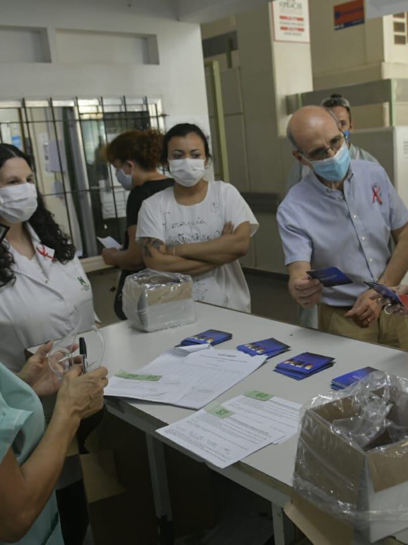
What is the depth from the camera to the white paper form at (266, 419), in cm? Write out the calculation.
Opposite edges: (221, 405), (298, 429)
True size across the view ≈ 20.7 cm
Apparent size = √((298 - 221)² + (429 - 405)²) = 81 px
Focal length ≈ 560 px
Depth = focal length · true size / apparent size = 560 · 20.7 / 81 = 143.1 cm
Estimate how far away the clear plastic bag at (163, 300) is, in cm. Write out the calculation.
Opposite edges: (122, 300), (194, 300)
True size across the view ≈ 28.3 cm
Apparent size = 194 - 122 = 72 px
Depth = focal length · true size / apparent size = 560 · 28.3 / 72 = 220.1 cm
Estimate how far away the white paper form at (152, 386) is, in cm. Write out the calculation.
Opposite edges: (108, 380), (187, 391)
True size across the view ≈ 23.4 cm
Apparent size = √((187 - 108)² + (391 - 380)²) = 80 px
Depth = focal length · true size / apparent size = 560 · 23.4 / 80 = 163.8 cm
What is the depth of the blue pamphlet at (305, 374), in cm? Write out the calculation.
Opposite edges: (276, 365), (330, 367)
True size across the view ≈ 16.0 cm
Apparent size = √((330 - 276)² + (367 - 365)²) = 54 px
Depth = focal length · true size / apparent size = 560 · 16.0 / 54 = 165.9 cm
